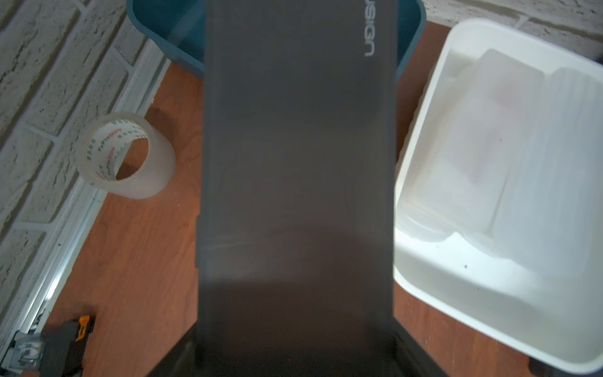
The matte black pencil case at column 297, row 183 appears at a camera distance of 2.9 inches.
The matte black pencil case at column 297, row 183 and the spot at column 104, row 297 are 13.7 inches apart.
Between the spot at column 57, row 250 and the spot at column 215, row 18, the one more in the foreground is the spot at column 215, row 18.
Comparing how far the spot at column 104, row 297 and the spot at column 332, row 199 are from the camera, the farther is the spot at column 104, row 297.
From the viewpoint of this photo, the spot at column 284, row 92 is 3.0 inches away.
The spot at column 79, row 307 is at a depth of 10.7 inches.
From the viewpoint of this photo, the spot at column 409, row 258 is 11.1 inches away.
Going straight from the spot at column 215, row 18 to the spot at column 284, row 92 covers 1.4 inches.
